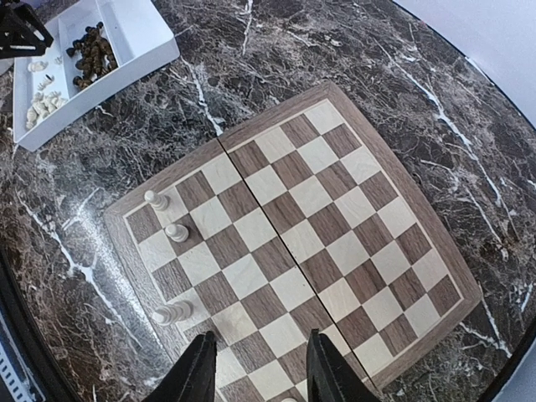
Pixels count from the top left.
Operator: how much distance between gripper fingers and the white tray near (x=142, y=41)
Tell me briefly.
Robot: The separation between the fingertips and the white tray near (x=142, y=41) measures 43.0cm.
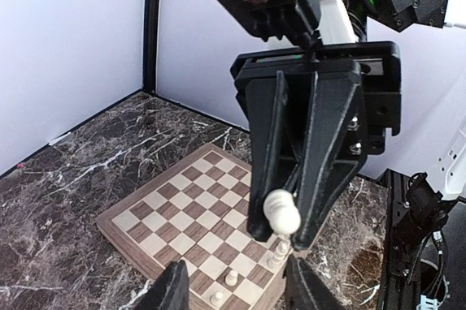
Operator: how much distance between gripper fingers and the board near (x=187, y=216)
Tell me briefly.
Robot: The separation between the fingertips and the board near (x=187, y=216) measures 35.1cm.
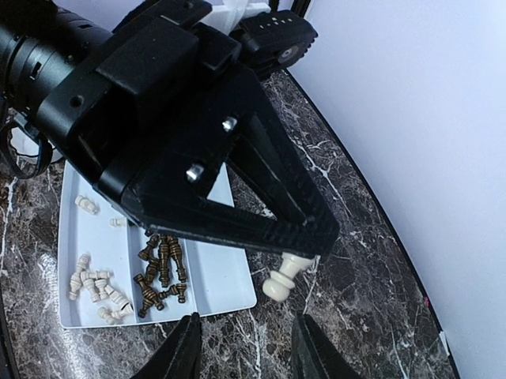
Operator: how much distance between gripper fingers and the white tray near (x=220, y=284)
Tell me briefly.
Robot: The separation between the fingertips and the white tray near (x=220, y=284) measures 29.5cm.
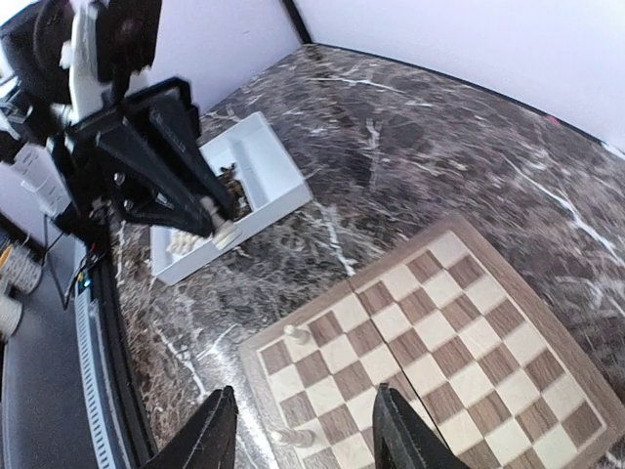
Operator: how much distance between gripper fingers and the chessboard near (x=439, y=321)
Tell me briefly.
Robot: The separation between the fingertips and the chessboard near (x=439, y=321) measures 22.8cm.
